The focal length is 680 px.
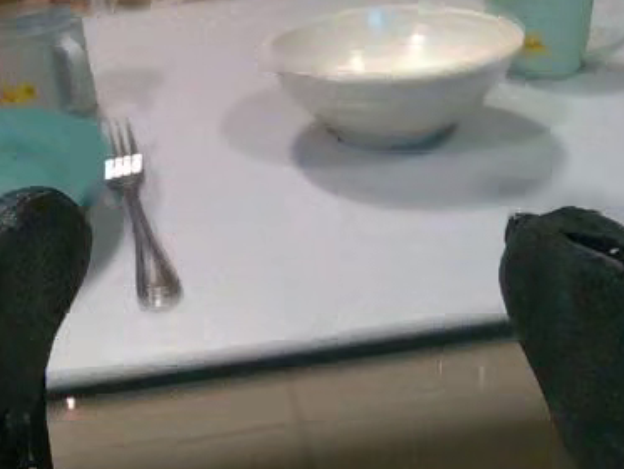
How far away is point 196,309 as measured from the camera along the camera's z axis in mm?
290

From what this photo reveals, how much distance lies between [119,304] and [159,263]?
32 millimetres

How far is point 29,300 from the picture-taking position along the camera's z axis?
0.257 ft

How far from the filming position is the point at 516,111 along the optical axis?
18.03 inches

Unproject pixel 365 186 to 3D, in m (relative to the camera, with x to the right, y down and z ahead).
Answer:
(0.029, -0.026, 0.379)

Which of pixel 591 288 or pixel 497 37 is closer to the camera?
pixel 591 288

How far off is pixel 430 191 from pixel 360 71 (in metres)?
0.128

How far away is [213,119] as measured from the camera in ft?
1.517

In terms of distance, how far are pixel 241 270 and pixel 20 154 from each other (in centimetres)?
16.1

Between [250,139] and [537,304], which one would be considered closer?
[537,304]

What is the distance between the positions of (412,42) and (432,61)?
0.020m

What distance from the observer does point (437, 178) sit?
1.262ft

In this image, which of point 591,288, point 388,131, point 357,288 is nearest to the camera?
point 591,288

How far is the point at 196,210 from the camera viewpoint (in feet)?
1.188

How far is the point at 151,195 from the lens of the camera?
378 millimetres

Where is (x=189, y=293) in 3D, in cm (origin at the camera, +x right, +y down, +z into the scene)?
(-5.4, 2.6, 29.9)

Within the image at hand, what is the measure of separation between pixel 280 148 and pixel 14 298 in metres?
0.354

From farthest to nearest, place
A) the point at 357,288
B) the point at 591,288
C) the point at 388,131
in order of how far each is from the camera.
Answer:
the point at 388,131 > the point at 357,288 > the point at 591,288

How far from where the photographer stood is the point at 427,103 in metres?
0.367

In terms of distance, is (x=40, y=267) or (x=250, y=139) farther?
(x=250, y=139)

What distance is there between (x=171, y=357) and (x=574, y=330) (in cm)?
19.9

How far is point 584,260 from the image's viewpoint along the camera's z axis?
84 mm

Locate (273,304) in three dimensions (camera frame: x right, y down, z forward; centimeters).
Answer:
(-1.7, 3.0, 29.4)
